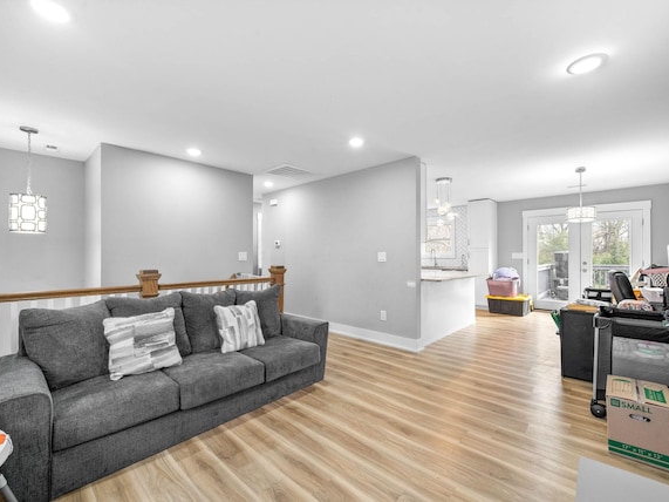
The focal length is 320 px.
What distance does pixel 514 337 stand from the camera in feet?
15.7

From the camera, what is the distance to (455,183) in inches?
227

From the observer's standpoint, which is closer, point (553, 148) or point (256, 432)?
point (256, 432)

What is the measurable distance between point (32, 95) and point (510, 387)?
16.4 ft

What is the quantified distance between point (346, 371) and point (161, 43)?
128 inches

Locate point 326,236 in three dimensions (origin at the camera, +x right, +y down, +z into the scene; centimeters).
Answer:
(-12, -25, 543)

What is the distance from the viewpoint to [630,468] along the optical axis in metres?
1.86

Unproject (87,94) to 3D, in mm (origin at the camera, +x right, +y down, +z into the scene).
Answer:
(-2031, -1292, 2716)

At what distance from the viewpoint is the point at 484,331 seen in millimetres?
5189

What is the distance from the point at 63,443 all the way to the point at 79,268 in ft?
12.2

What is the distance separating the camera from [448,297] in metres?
4.99

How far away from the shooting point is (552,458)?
195cm

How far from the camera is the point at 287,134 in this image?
3508mm

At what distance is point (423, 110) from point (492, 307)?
5.26 m

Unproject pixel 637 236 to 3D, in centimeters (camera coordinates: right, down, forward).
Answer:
(572, -27, 566)

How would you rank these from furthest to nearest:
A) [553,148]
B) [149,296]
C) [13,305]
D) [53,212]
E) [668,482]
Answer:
[53,212] > [553,148] > [149,296] > [13,305] > [668,482]

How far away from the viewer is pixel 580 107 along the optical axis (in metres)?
2.69

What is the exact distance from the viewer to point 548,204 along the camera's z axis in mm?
6737

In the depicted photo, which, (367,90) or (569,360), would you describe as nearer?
(367,90)

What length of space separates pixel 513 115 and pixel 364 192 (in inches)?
92.2

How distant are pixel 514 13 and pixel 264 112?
2090 mm

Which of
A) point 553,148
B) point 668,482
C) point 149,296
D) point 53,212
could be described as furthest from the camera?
point 53,212

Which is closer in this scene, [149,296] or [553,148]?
[149,296]
